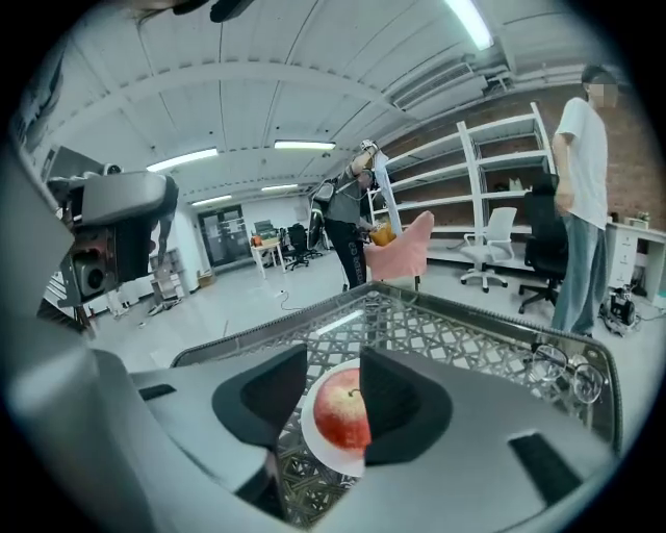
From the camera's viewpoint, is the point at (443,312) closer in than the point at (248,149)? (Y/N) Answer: Y
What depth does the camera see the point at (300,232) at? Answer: 3.85 metres
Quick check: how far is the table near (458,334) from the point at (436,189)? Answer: 2.84 metres
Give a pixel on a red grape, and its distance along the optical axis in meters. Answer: not in the image
